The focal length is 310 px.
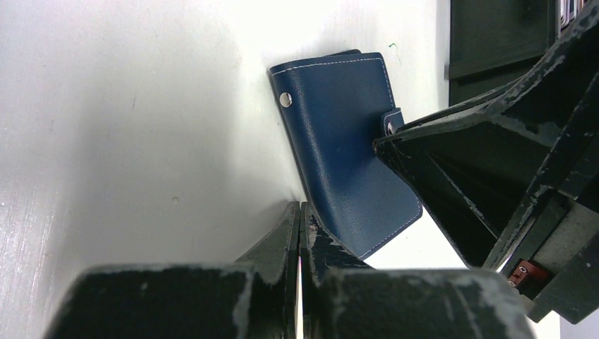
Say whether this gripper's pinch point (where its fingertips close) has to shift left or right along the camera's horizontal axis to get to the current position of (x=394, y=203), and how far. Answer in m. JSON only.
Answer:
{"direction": "right", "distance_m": 0.056}

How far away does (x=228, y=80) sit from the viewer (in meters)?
0.13

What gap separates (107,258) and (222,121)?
0.216 feet

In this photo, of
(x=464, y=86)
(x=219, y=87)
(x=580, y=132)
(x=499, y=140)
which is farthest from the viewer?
(x=464, y=86)

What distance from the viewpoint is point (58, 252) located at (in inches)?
3.68

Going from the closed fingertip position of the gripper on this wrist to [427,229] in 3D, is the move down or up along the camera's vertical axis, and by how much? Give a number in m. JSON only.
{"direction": "down", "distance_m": 0.028}

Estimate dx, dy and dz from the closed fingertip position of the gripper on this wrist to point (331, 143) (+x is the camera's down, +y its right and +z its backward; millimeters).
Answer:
(-32, 16, -4)

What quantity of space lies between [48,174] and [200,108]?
5.5 centimetres

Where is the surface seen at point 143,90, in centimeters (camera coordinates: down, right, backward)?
(-2.9, -5.9, -11.1)

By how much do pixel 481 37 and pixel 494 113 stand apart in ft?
0.69

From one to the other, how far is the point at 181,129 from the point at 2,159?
5.2cm

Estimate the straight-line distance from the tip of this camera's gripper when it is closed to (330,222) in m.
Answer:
0.02

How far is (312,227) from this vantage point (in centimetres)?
10.7

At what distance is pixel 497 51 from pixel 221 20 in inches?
8.48

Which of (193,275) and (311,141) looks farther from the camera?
(311,141)

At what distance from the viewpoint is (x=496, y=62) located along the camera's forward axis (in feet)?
0.77

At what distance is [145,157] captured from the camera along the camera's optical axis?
11.1cm

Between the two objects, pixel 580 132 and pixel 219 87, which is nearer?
pixel 580 132

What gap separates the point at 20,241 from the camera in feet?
0.29

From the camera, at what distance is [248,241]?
0.450 feet

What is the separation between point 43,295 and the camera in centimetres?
9.1

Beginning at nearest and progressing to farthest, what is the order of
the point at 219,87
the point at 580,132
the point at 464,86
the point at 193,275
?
the point at 193,275, the point at 580,132, the point at 219,87, the point at 464,86

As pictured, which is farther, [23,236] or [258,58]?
[258,58]

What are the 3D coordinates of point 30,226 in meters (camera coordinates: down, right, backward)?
(0.017, -0.081, -0.090)

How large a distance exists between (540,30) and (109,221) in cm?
28.9

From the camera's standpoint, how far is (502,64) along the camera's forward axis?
231 millimetres

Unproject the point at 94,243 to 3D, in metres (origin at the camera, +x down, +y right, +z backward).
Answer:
(0.024, -0.069, -0.100)
